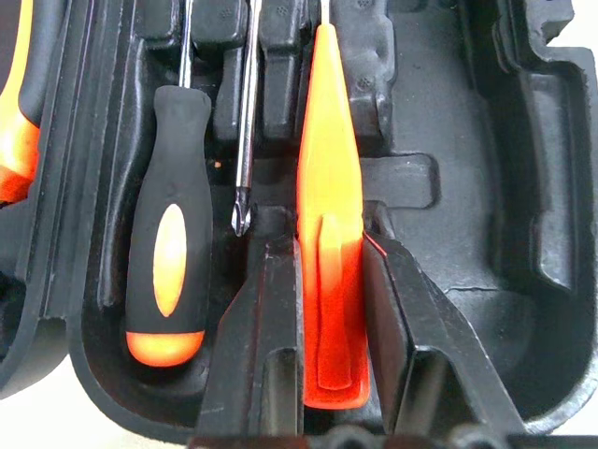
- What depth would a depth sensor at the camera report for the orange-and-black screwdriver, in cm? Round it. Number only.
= 10
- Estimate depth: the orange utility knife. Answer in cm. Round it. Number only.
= 9
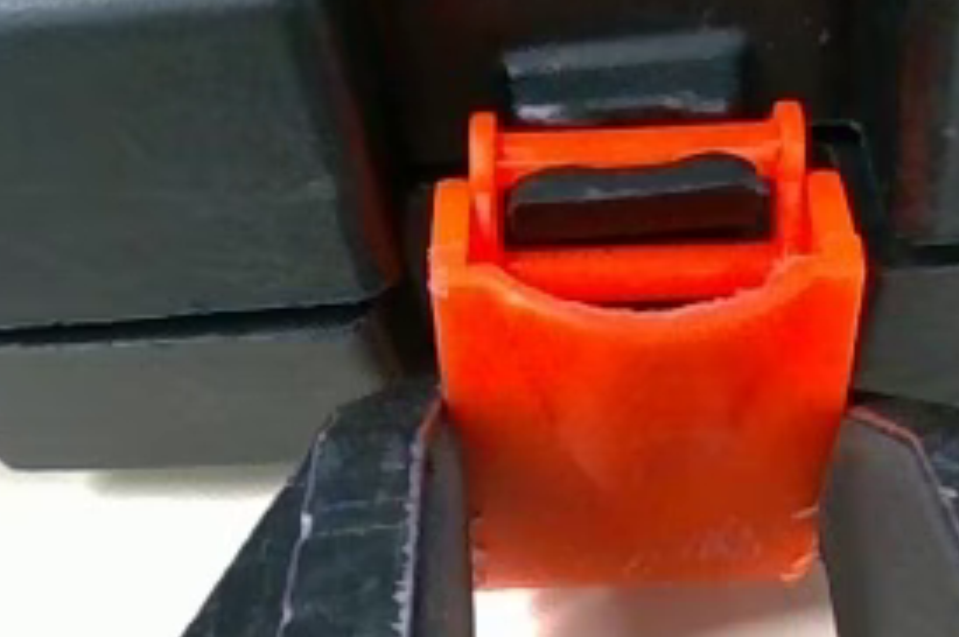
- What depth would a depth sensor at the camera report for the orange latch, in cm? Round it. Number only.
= 10
